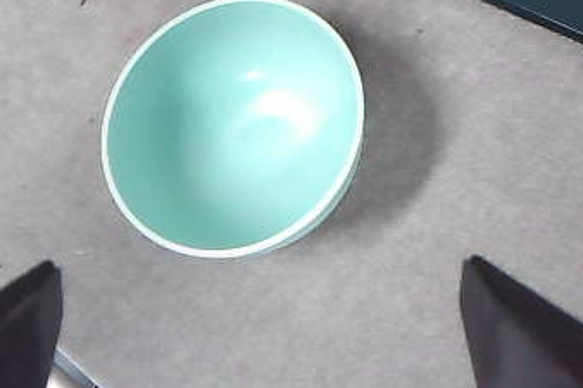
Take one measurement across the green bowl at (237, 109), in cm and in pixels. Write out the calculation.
True span ≈ 12.3 cm
Opposite edges: (104, 127), (361, 127)
Span in pixels = 361 − 104 = 257 px
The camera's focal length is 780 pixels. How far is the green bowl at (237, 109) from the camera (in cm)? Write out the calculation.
Distance from the camera = focal length × true span / span in pixels = 780 × 12.3 / 257 = 37.3 cm
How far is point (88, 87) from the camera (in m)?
0.432
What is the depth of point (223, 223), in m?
0.362
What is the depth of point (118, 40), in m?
0.438
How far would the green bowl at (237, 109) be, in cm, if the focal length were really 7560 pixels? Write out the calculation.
Distance from the camera = focal length × true span / span in pixels = 7560 × 12.3 / 257 = 361.8 cm
